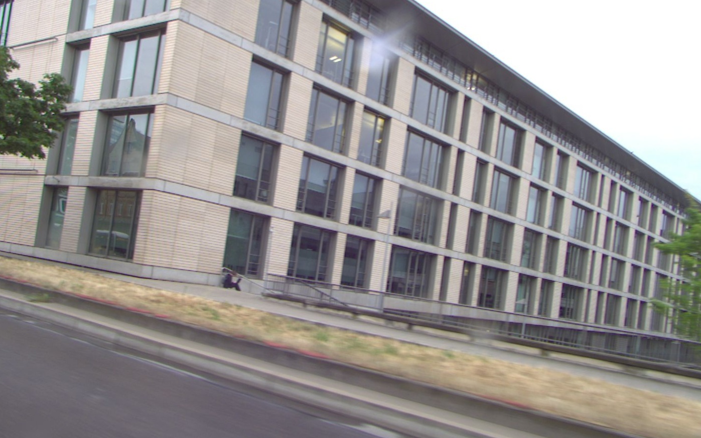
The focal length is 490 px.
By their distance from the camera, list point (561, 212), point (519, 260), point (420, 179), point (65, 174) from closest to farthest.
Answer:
point (65, 174) < point (420, 179) < point (519, 260) < point (561, 212)

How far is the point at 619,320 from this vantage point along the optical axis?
177 feet

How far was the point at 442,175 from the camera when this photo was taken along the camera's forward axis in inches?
1364

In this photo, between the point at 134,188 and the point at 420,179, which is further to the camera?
the point at 420,179

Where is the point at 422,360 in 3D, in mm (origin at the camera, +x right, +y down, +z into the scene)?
(1197, 2285, 8161)

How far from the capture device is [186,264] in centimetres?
2190

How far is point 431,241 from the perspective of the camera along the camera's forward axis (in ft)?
114

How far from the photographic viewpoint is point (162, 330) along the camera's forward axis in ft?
23.2

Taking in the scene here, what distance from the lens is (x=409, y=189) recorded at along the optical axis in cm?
3188

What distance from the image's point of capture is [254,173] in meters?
25.1

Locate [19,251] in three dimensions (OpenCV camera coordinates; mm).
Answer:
(-17740, 1675, 25333)

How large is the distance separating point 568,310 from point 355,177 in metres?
28.6

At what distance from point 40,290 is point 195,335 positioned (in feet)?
12.9

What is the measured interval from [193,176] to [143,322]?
52.0 ft

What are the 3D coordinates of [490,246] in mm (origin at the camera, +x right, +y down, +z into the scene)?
(10740, 2140, 38675)

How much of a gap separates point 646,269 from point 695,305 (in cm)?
4788

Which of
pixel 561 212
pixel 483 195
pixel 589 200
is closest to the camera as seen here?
pixel 483 195

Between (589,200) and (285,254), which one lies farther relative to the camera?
(589,200)

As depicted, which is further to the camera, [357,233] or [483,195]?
[483,195]

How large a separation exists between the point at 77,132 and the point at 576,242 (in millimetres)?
41714

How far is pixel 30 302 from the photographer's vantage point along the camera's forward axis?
8198mm

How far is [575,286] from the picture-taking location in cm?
4751

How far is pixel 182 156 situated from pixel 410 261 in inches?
648
